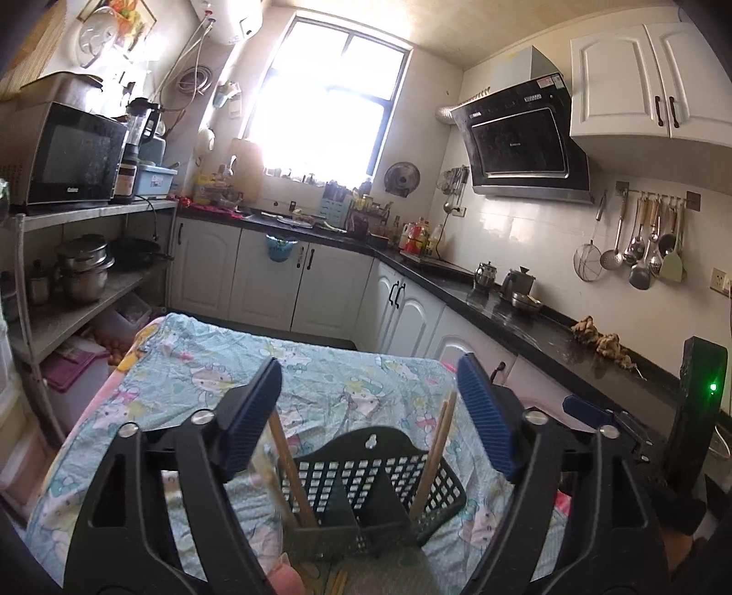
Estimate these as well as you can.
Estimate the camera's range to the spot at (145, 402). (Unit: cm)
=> Roughly 31.0 cm from the viewpoint.
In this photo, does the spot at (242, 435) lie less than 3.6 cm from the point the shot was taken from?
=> No
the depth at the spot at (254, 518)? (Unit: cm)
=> The camera is 22.2 cm from the spot at (254, 518).
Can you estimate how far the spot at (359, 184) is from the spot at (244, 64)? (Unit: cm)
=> Just about 143.3 cm.
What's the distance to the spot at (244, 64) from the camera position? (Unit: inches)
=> That's 59.7 in.
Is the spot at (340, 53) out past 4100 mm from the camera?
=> No
